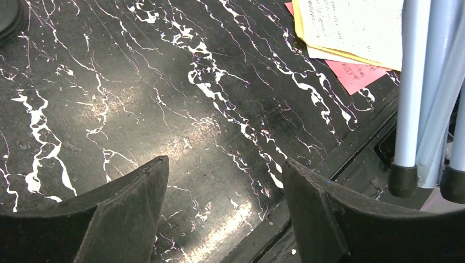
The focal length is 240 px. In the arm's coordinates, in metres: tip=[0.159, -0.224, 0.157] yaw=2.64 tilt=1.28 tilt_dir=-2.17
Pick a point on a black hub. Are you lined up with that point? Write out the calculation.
Black hub: at (13, 21)
Going straight down, the gripper lands at: (188, 193)
Gap right in the picture ~ -0.217 m
Gap up in the picture ~ 0.182 m
Picture right, in the arm's axes = (cos(yaw), sin(yaw)) = (cos(2.64), sin(2.64)) = (-0.877, 0.481)
Picture up, in the arm's axes = (-sin(yaw), cos(yaw)) = (-0.481, -0.877)
Move = gap right * picture right + gap up * picture up = -0.217 * (-0.877, 0.481) + 0.182 * (-0.481, -0.877) = (0.103, -0.264) m
Goal = tip + move = (0.159, -0.224) + (0.103, -0.264) = (0.262, -0.488) m
Distance to move = sqrt(0.103**2 + (-0.264)**2) = 0.283 m
Lined up (within 0.02 m)? 0.283 >= 0.02, so no
